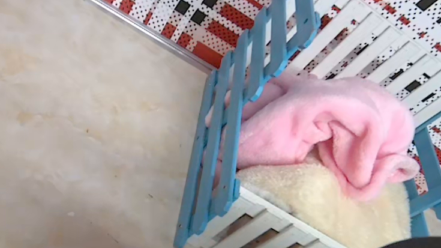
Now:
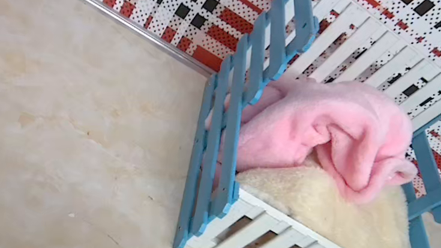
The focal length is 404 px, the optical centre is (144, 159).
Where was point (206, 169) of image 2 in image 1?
[207, 167]
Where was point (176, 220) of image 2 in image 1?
[176, 218]
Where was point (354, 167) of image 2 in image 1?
[356, 164]
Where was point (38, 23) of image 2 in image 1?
[36, 20]
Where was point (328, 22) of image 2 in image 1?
[329, 17]
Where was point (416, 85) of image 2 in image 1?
[418, 81]
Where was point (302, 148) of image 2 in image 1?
[303, 145]
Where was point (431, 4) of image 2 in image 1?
out of view
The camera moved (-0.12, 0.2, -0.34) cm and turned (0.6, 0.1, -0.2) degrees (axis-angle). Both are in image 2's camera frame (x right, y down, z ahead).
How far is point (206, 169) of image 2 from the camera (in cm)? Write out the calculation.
Same point in image 1: (207, 167)
Lens distortion: small
Without the rotation = (207, 167) rotated by (-0.6, -0.1, 0.2) degrees = (206, 171)
Disparity in y = 171 − 169 = 2 px, too small to triangulate
Depth ≈ 47.0 cm
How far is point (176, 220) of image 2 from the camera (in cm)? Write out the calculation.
Same point in image 1: (176, 218)
Lens distortion: small
Without the rotation = (176, 218) rotated by (-0.6, -0.1, 0.2) degrees = (175, 222)
Disparity in y = 222 − 220 = 2 px, too small to triangulate
Depth ≈ 46.5 cm
